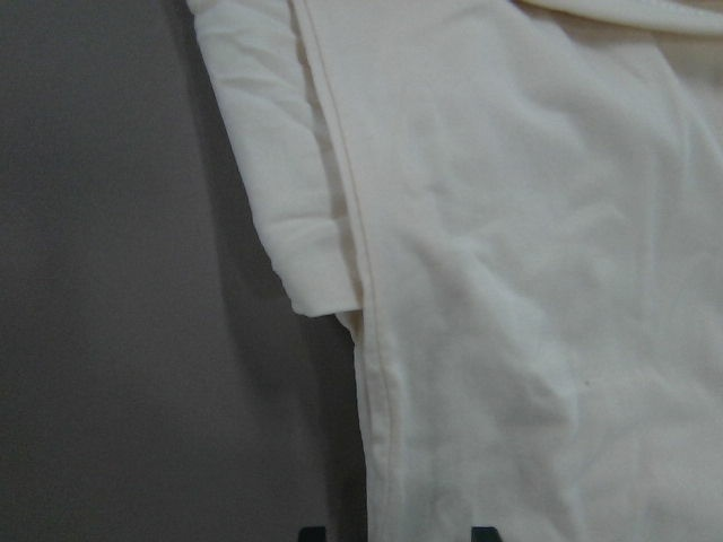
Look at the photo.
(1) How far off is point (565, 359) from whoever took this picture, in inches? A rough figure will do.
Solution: Maybe 7 in.
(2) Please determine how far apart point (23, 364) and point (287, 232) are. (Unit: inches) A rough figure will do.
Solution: Approximately 4 in.
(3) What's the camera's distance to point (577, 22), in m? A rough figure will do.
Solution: 0.19 m.
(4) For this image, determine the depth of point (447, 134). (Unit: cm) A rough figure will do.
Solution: That's 17 cm.
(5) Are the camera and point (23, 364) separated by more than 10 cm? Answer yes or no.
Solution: yes
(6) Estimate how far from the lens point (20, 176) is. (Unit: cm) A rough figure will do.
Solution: That's 17 cm.
